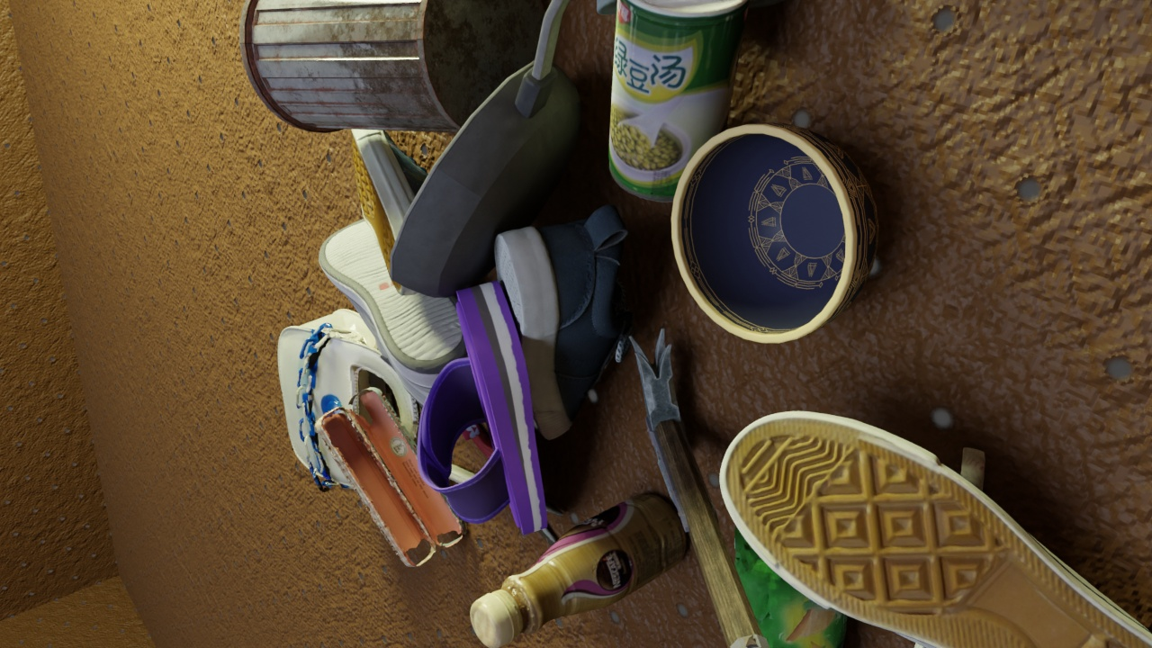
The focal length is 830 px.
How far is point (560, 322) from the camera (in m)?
0.539
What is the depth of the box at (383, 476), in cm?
84.5
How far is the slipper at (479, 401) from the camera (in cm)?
61.2
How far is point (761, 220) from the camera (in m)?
0.409
